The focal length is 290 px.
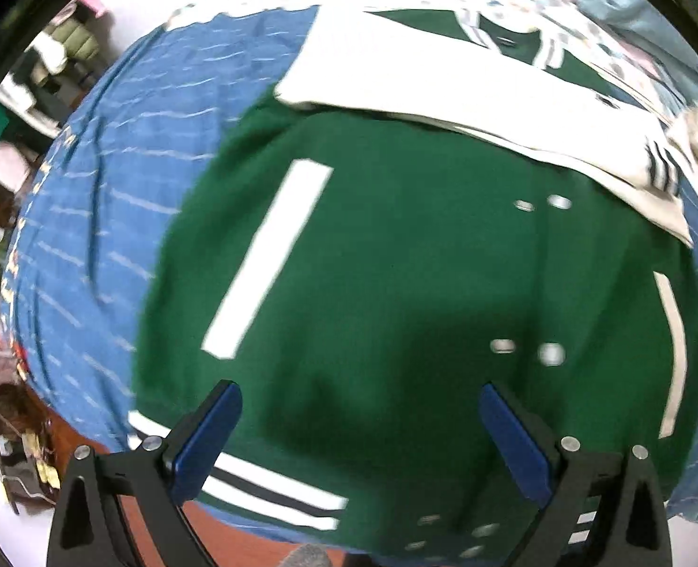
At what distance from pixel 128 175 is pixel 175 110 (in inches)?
4.41

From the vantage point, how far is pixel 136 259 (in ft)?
0.802

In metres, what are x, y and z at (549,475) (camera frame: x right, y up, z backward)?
(0.053, -0.050, -0.049)

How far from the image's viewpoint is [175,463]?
0.055 m

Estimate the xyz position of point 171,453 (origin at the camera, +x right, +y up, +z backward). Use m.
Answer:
(-0.050, -0.046, -0.058)

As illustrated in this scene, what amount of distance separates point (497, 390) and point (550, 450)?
39mm

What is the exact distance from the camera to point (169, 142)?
0.279 m

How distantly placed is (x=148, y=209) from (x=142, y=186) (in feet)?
0.140

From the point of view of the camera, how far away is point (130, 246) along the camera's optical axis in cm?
24.9

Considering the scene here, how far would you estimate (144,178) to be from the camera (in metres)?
0.269

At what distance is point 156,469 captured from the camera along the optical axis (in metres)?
0.049

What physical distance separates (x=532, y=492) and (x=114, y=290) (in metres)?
0.364

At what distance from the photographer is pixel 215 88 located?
29.6 cm

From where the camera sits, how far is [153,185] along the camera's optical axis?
26.4cm
